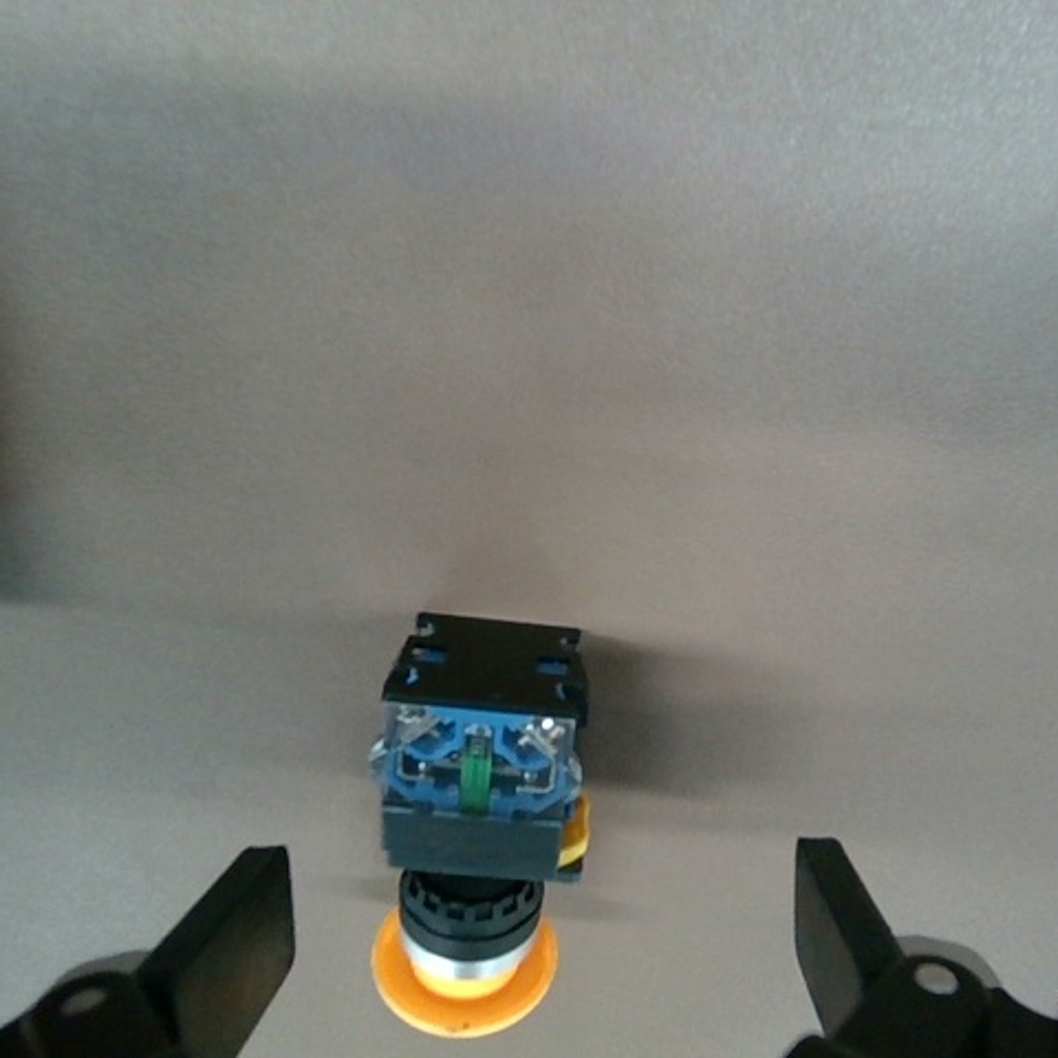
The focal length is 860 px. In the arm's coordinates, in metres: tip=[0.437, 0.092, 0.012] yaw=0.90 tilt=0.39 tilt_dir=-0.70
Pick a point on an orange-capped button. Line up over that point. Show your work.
Orange-capped button: at (474, 840)
Going straight down, the gripper lands at: (548, 861)
Error right in the picture ≈ -0.012 m
Error up in the picture ≈ 0.011 m
Picture right, in the arm's axes = (cos(yaw), sin(yaw)) = (cos(0.90), sin(0.90)) = (0.622, 0.783)
Picture up, in the arm's axes = (-sin(yaw), cos(yaw)) = (-0.783, 0.622)
Move = error right × picture right + error up × picture up = -0.012 × (0.622, 0.783) + 0.011 × (-0.783, 0.622) = (-0.016, -0.003) m
Goal = tip + move = (0.437, 0.092) + (-0.016, -0.003) = (0.421, 0.089) m
Length of the move = √((-0.016)² + (-0.003)²) = 0.016 m
Lined up to begin with (within 0.02 m)? 0.016 < 0.02, so yes
